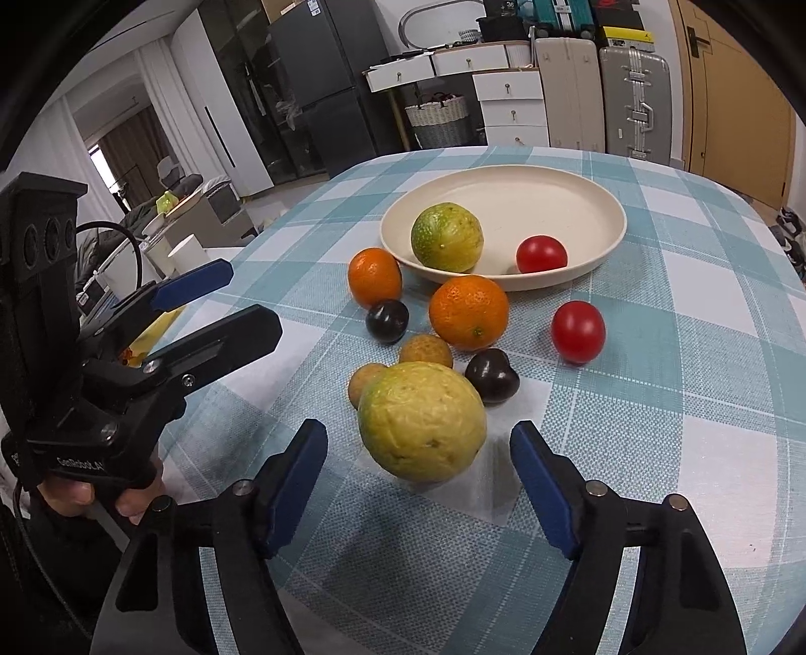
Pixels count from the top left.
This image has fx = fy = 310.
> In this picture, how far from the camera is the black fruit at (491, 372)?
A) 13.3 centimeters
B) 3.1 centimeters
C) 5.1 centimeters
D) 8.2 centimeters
A
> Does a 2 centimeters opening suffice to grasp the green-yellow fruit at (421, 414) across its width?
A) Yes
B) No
B
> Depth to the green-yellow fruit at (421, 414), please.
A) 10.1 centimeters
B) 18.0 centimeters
A
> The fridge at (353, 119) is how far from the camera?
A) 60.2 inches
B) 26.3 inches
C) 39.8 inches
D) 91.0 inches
A
